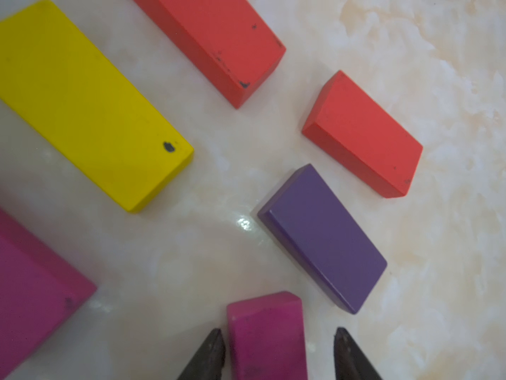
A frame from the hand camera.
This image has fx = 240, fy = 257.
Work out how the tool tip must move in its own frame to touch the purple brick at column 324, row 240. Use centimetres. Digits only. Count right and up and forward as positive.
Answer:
1.9, 3.1, 2.2
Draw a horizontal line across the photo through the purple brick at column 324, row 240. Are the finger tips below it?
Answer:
yes
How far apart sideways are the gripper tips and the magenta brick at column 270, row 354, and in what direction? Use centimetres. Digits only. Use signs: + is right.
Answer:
-0.4
